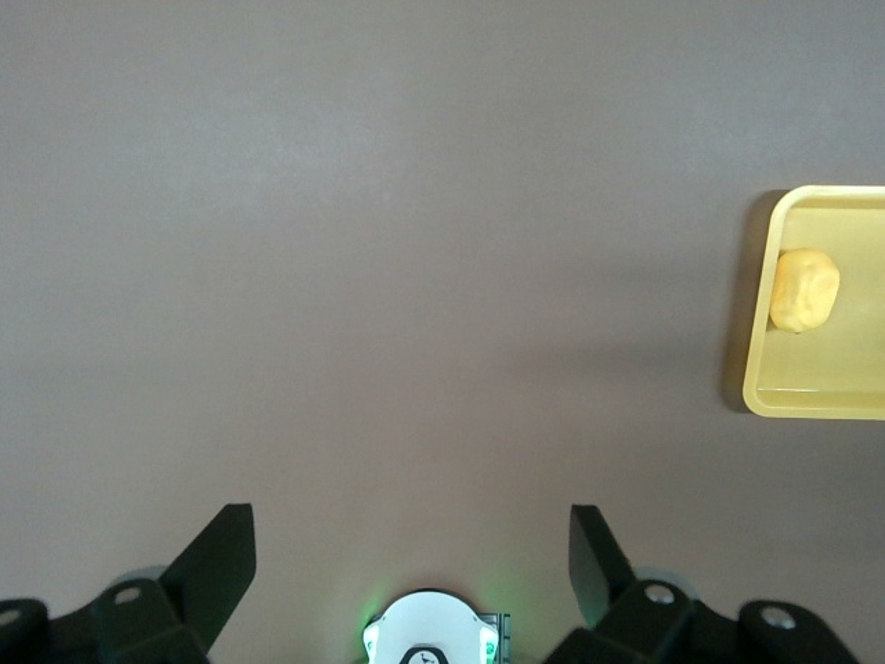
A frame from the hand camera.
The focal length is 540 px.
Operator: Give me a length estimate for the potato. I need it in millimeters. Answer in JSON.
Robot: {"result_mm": 92}
